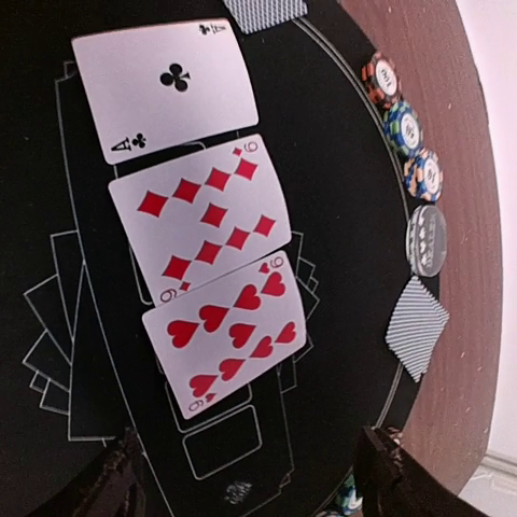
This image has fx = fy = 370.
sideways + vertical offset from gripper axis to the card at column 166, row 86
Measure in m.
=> Lining the jaws up with the card at column 166, row 86 requires a translation of 0.039 m left and 0.097 m up.
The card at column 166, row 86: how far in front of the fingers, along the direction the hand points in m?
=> The forward distance from the fingertips along the tool axis to the card at column 166, row 86 is 0.110 m.
